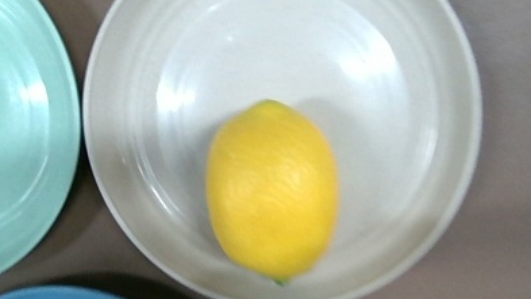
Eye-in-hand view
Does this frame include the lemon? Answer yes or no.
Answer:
Yes
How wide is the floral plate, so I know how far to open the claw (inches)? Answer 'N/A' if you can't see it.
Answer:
N/A
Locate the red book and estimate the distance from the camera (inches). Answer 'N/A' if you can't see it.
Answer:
N/A
